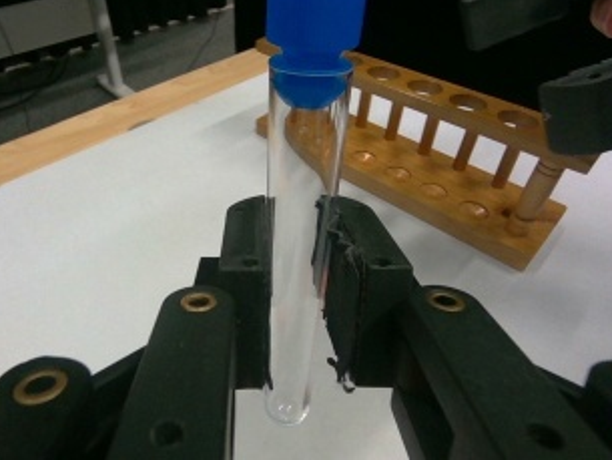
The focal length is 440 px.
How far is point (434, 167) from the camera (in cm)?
33.7
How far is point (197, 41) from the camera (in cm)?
222.4
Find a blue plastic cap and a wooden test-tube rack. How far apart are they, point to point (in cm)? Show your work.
Blue plastic cap: at (316, 5), depth ≈ 5.7 cm
Wooden test-tube rack: at (498, 213), depth ≈ 29.6 cm
Offset across the image ≈ 16.0 cm
Depth offset = 29.6 − 5.7 = 23.9 cm
Straight-line distance = √(offset across the image² + depth offset²) = √(16.0² + 23.9²) = 28.8 cm
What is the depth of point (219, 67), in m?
0.555
